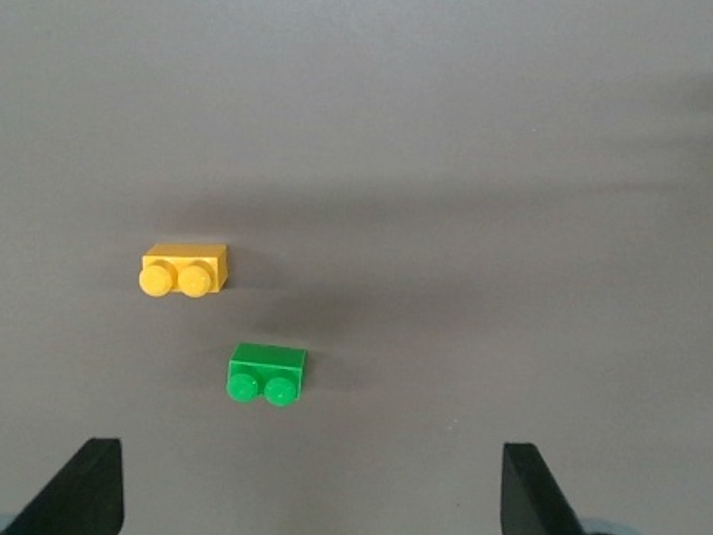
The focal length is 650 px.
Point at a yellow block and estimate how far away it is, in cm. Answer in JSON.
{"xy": [193, 269], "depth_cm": 51.8}
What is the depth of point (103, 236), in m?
0.566
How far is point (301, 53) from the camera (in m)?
0.519
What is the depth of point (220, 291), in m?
0.580
